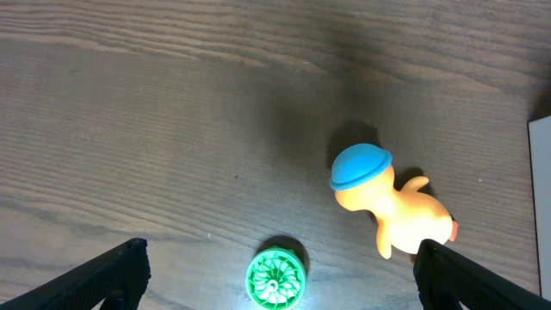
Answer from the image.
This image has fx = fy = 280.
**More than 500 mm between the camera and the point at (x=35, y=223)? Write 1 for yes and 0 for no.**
0

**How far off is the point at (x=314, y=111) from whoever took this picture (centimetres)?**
It's 27.5 cm away.

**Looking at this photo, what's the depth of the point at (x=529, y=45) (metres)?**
I'd say 0.258 m.

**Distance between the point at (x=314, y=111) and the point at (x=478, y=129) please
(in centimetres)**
About 15.0 cm, straight-line.

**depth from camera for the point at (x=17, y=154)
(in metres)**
The point at (x=17, y=154) sits about 0.310 m away.

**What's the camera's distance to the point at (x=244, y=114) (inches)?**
11.2 in, roughly.

